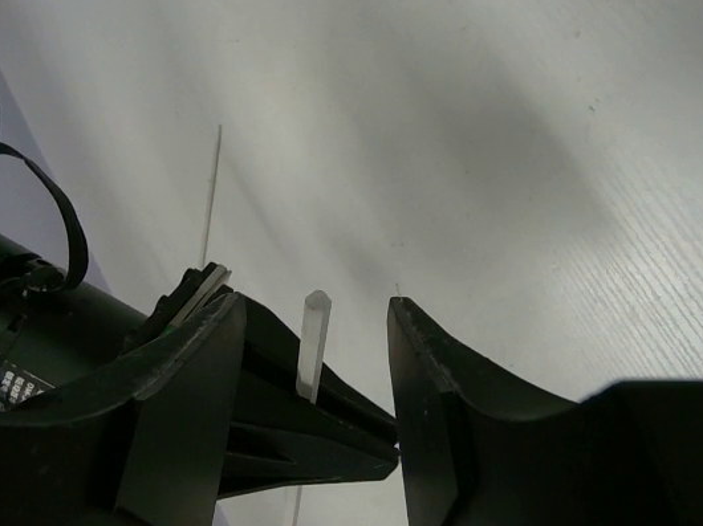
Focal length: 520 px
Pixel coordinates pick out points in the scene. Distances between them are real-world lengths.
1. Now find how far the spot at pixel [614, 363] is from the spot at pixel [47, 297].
26.8 cm.
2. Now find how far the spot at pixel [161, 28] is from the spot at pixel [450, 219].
32.1 cm.
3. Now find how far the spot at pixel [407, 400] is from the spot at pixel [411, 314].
2.2 cm.
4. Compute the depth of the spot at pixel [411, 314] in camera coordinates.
12.6 cm.
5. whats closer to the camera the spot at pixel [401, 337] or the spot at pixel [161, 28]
The spot at pixel [401, 337].
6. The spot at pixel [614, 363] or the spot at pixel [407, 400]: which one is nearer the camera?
The spot at pixel [407, 400].
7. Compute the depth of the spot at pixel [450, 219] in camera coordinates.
31.4 cm.
